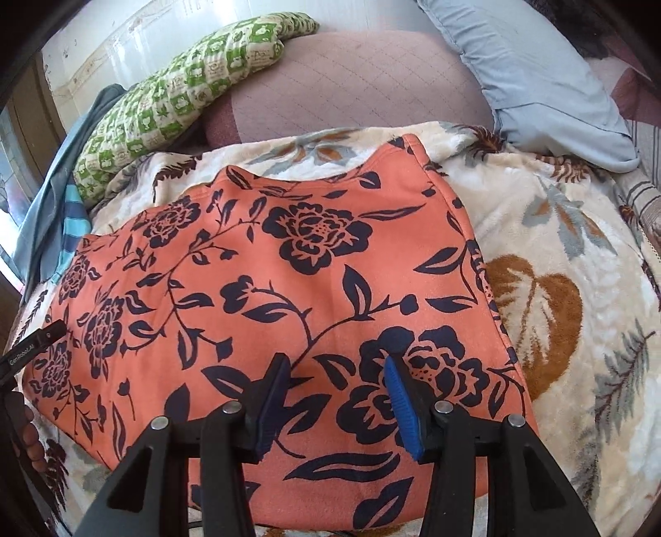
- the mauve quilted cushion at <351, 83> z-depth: 0.314 metres
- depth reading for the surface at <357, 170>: 0.231 metres
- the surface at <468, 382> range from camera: 0.105 metres
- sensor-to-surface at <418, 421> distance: 0.072 metres
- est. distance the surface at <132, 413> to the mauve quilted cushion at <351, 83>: 0.493 metres
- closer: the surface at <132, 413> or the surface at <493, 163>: the surface at <132, 413>
